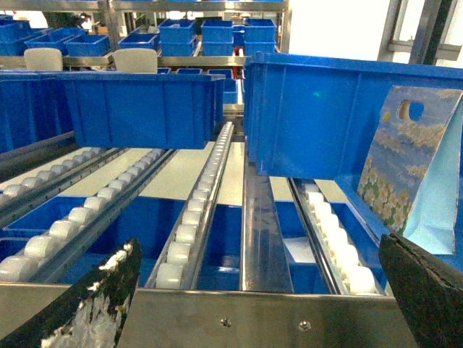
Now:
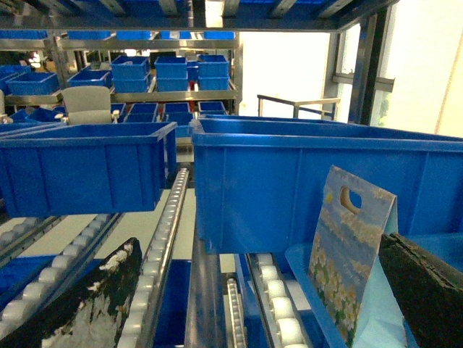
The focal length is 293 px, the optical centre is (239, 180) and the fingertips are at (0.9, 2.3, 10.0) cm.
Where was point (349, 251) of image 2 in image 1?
[404, 159]
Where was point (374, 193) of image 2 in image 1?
[439, 95]
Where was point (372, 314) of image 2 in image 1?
[423, 217]
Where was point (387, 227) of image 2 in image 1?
[451, 123]
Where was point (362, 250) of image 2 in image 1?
[419, 153]
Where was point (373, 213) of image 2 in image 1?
[436, 114]
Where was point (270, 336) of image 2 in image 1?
[319, 243]
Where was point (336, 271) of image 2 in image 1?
[387, 183]
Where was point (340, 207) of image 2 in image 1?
[398, 121]
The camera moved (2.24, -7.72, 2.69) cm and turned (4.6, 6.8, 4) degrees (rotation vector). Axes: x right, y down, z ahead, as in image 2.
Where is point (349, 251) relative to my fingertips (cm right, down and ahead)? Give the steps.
Same point in image 1: (404, 159)
Lens distortion: small
Without the rotation = (404, 159) rotated by (-4.6, -6.8, -4) degrees = (359, 173)
Parallax in y = 173 - 251 = -78 px
Pixels from centre = 173 - 180 = -7 px
Depth = (focal length * move down - pixels from centre * move ahead) / parallax = (293 * (-7.72) - (-7) * 2.69) / (-78) = (-2261.96 - (-18.83)) / (-78) = -2243.13 / (-78) = 28.8 cm
Right of the camera ~ 10.7 cm
Down from the camera ~ 7.1 cm
Offset = (right, down, depth) - fingertips = (10.7, 7.1, 28.8) - (0.9, 2.3, 10.0) = (9.8, 4.8, 18.8) cm
Would closing now pinch that exact spot? no
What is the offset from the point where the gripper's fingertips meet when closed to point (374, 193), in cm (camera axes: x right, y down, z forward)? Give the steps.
Same point in image 1: (439, 95)
Lens distortion: small
Without the rotation = (439, 95) rotated by (-4.6, -6.8, -4) degrees = (383, 113)
Parallax in y = 113 - 193 = -80 px
Pixels from centre = 113 - 180 = -67 px
Depth = (focal length * move down - pixels from centre * move ahead) / parallax = (293 * (-7.72) - (-67) * 2.69) / (-80) = (-2261.96 - (-180.23)) / (-80) = -2081.73 / (-80) = 26.0 cm
Right of the camera = (x - centre x) * depth / focal length = (374 - 239) * 26.0 / 293 = 12.0 cm
Down from the camera = (y - centre y) * depth / focal length = (193 - 180) * 26.0 / 293 = 1.2 cm
Offset = (right, down, depth) - fingertips = (12.0, 1.2, 26.0) - (0.9, 2.3, 10.0) = (11.1, -1.1, 16.0) cm
Would closing now pinch that exact spot? no
